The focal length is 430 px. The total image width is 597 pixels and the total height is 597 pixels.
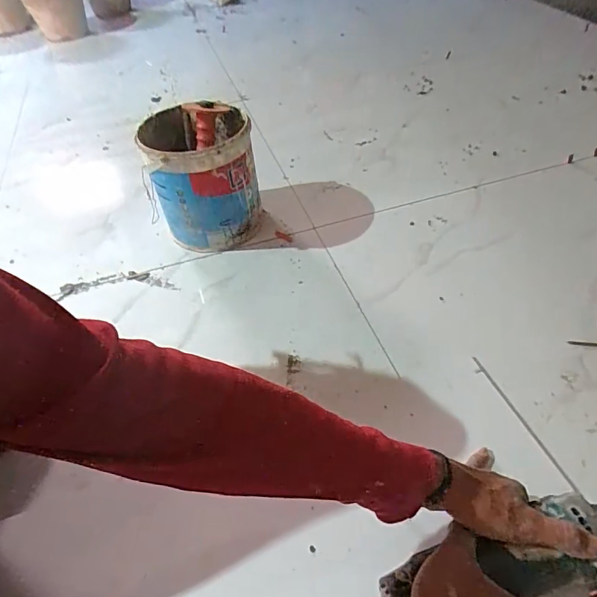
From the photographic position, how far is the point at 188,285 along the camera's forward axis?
0.709 metres

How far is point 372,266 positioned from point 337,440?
43.0cm

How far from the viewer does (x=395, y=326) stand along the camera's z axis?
2.018ft

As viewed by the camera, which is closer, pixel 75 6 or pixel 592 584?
pixel 592 584

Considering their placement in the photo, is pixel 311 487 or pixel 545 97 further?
pixel 545 97

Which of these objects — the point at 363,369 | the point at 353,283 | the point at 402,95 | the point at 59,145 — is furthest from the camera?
the point at 402,95

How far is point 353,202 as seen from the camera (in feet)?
2.758

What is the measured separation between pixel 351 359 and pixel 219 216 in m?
0.329

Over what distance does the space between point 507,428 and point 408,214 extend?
0.430 meters

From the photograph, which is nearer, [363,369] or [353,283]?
[363,369]

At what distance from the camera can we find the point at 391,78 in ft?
3.787

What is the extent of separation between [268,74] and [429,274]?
0.837 metres

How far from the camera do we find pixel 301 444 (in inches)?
11.99

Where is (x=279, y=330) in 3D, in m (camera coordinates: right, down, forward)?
(-0.028, 0.047, 0.639)

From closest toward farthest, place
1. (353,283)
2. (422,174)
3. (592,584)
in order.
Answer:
1. (592,584)
2. (353,283)
3. (422,174)

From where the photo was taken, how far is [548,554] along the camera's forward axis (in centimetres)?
35.2

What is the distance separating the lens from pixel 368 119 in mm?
999

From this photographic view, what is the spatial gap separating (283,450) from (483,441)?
315 mm

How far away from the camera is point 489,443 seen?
0.502 metres

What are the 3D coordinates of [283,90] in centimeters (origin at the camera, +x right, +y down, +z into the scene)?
(-4.0, -54.7, 113.5)

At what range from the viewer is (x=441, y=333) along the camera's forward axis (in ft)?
1.987

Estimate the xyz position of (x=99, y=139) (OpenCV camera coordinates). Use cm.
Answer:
(-48.3, -38.5, 105.0)

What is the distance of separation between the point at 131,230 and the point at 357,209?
42.7 centimetres
